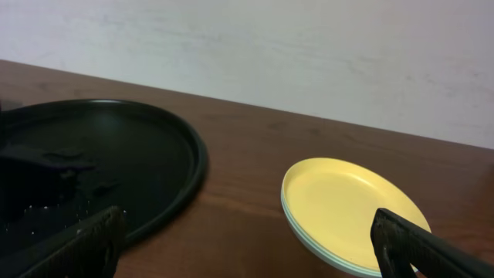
Q: Is the fingertip distance to the round tray at (143, 147) shorter than 20 cm?
A: nope
Q: Along the gripper's forward direction, how far do the fingertips have left to the yellow plate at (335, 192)?
A: Roughly 22.9 cm ahead of the tips.
Q: How far across, left or right, is the yellow plate from the jaws?
A: From here, 13.1 cm right.
